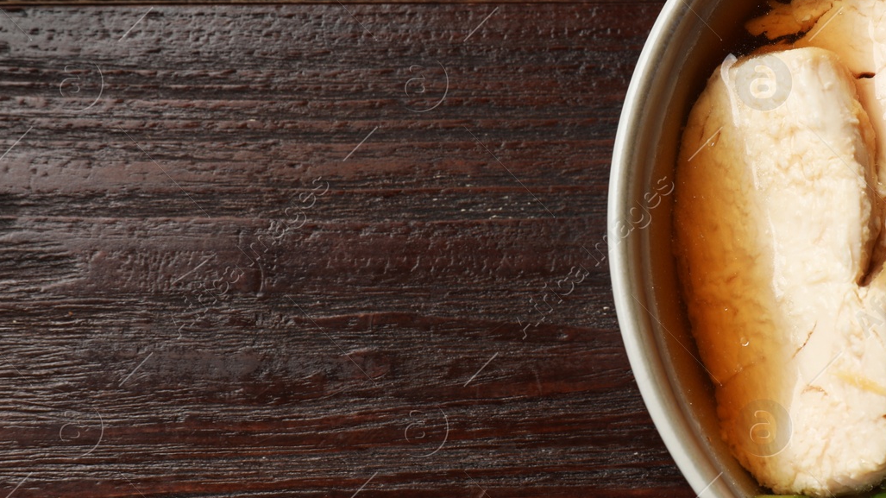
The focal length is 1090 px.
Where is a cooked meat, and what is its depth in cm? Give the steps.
Location: (794, 276)
Endpoints: (761, 57), (826, 492)
Apparent size = √((826 − 761)² + (492 − 57)²) = 440 px
Actual size ≈ 8.2 cm
Distance = focal length × actual size ÷ apparent size = 1090 × 8.2 ÷ 440 = 20.3 cm
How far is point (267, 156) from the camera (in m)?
0.24
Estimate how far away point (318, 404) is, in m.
0.24
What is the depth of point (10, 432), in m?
0.24
